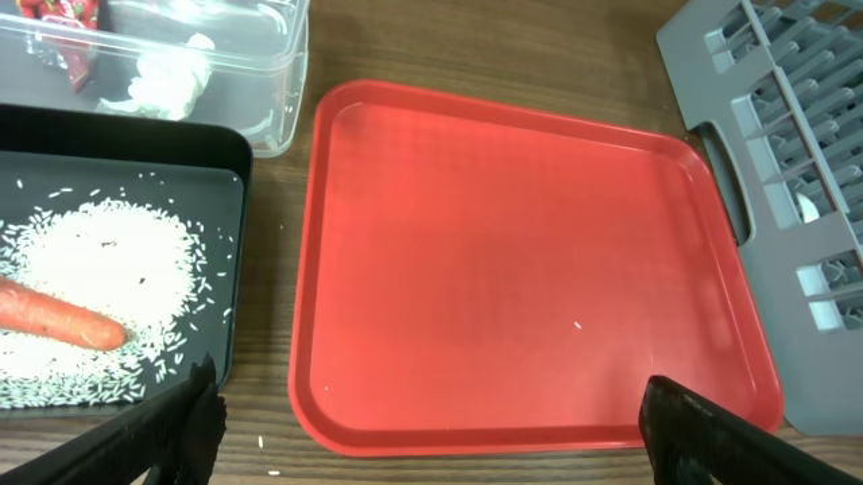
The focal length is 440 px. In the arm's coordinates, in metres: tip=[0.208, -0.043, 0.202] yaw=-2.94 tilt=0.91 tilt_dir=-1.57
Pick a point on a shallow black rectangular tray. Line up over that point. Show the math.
Shallow black rectangular tray: at (70, 148)
Where the gripper would land: (344, 426)
Gap right in the picture ≈ -0.204 m
Gap up in the picture ≈ 0.171 m
Picture right, in the arm's axes = (cos(yaw), sin(yaw)) = (cos(-2.94), sin(-2.94)) = (-0.980, -0.200)
Picture up, in the arm's axes = (-sin(yaw), cos(yaw)) = (0.200, -0.980)
Move = gap right × picture right + gap up × picture up = -0.204 × (-0.980, -0.200) + 0.171 × (0.200, -0.980) = (0.234, -0.127) m
Goal = tip + move = (0.208, -0.043) + (0.234, -0.127) = (0.442, -0.170) m
Length of the move = √(0.234² + (-0.127)²) = 0.266 m
Lined up to begin with (within 0.02 m)? 0.266 ≥ 0.02, so no
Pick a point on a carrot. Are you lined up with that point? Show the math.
Carrot: at (37, 314)
Where the gripper would land: (344, 426)
Gap right in the picture ≈ -0.179 m
Gap up in the picture ≈ 0.054 m
Picture right, in the arm's axes = (cos(yaw), sin(yaw)) = (cos(-2.94), sin(-2.94)) = (-0.980, -0.200)
Picture up, in the arm's axes = (-sin(yaw), cos(yaw)) = (0.200, -0.980)
Move = gap right × picture right + gap up × picture up = -0.179 × (-0.980, -0.200) + 0.054 × (0.200, -0.980) = (0.186, -0.017) m
Goal = tip + move = (0.208, -0.043) + (0.186, -0.017) = (0.394, -0.060) m
Length of the move = √(0.186² + (-0.017)²) = 0.187 m
Lined up (within 0.02 m)? 0.187 ≥ 0.02, so no
